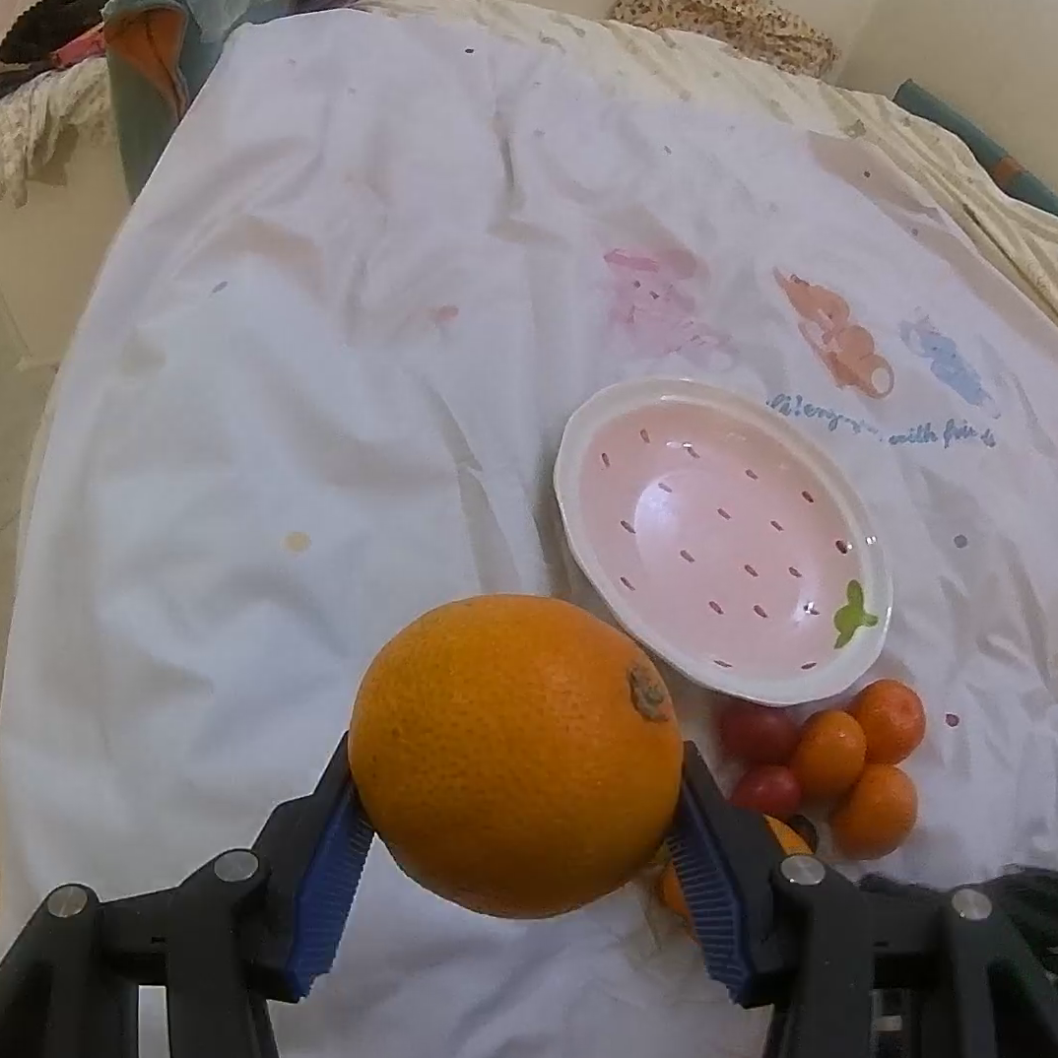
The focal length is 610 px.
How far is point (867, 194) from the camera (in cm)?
61.1
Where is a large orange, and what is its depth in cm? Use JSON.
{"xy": [516, 749], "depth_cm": 8.4}
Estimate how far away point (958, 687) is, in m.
0.299
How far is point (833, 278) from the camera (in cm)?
46.1
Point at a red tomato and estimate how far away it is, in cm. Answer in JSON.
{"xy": [762, 736], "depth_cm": 24.6}
